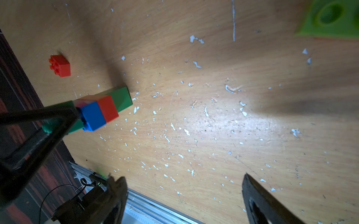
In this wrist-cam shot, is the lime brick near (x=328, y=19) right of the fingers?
Yes

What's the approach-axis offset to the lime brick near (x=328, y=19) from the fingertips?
I'd say 0.4 inches.

